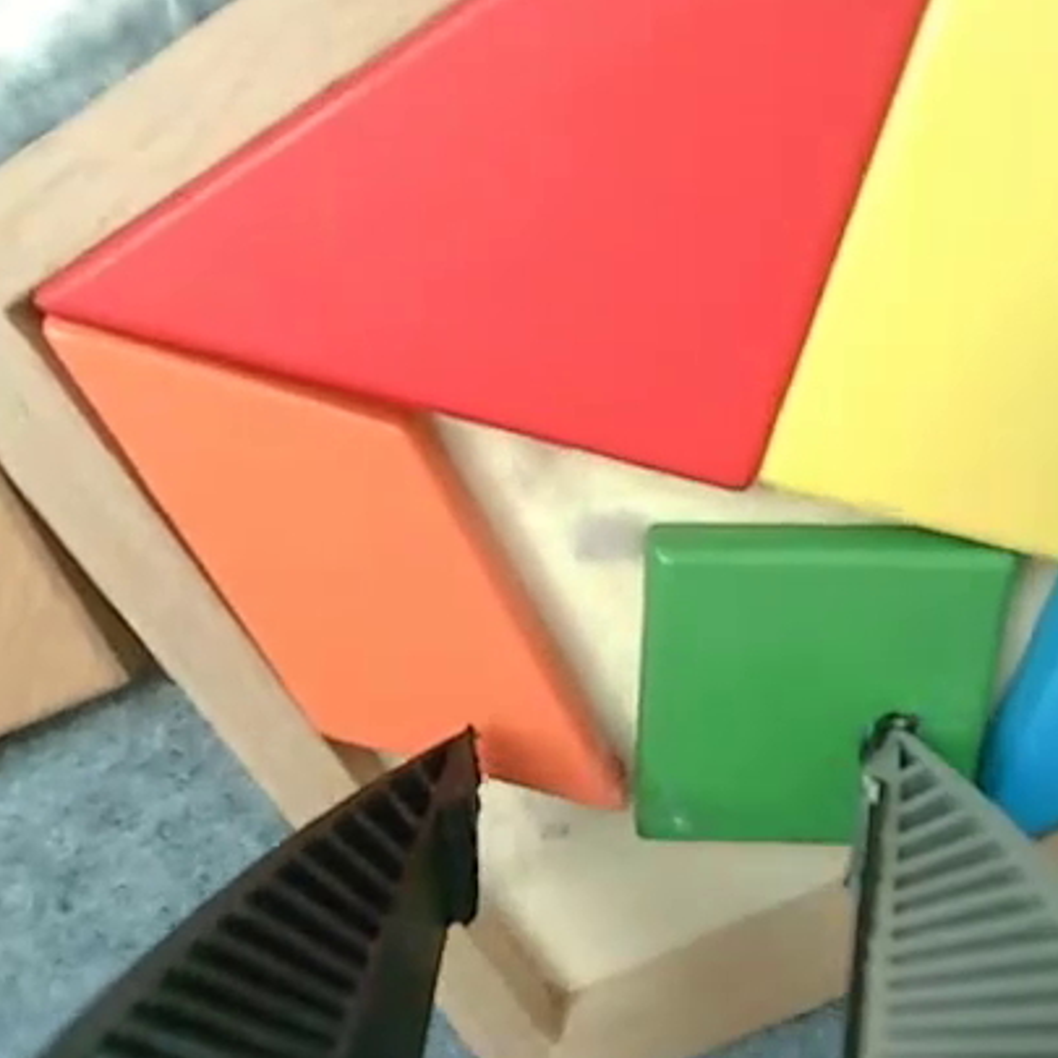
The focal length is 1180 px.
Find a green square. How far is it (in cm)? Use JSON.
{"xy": [787, 633], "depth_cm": 11.5}
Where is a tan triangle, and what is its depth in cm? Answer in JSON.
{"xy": [3, 636], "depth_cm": 11.7}
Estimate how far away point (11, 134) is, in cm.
10.6
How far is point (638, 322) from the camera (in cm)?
10.2
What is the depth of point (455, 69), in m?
0.095
